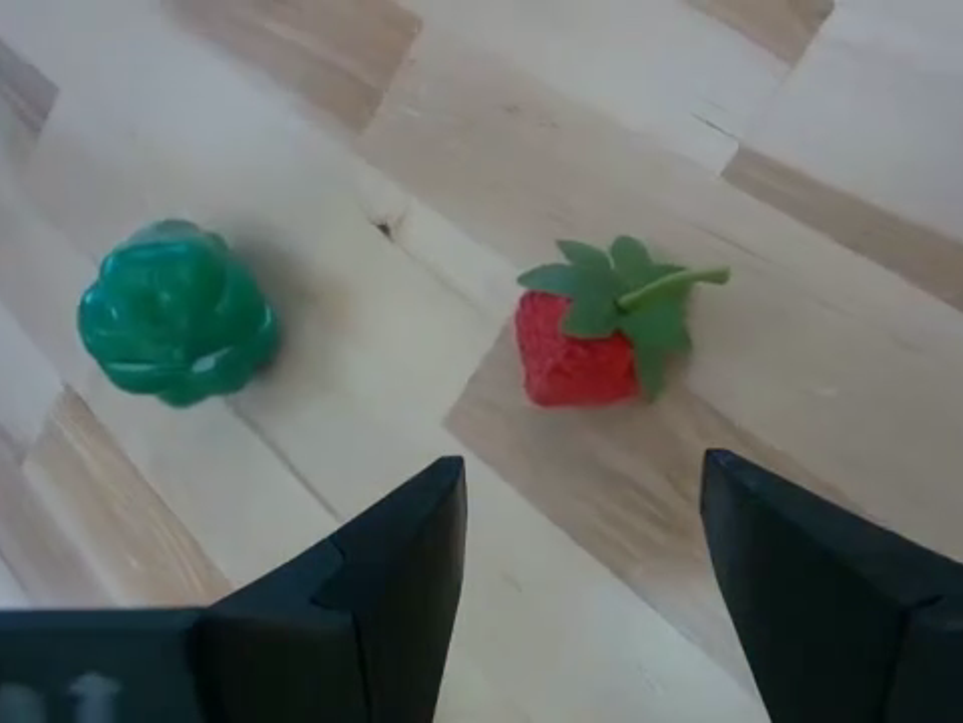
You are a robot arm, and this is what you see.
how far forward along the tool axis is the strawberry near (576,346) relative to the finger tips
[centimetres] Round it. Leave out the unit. 3
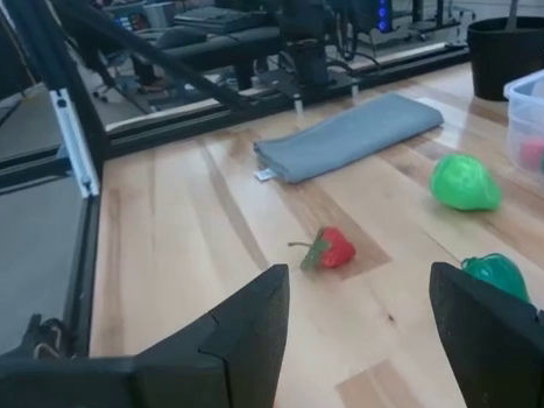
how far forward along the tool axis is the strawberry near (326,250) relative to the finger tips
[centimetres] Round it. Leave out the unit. 17
